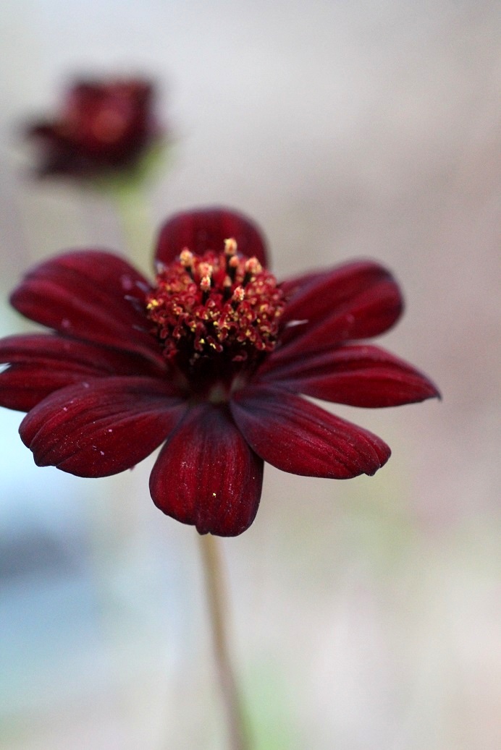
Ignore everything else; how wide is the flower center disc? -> 0.5 in
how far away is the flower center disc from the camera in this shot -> 4.4 in
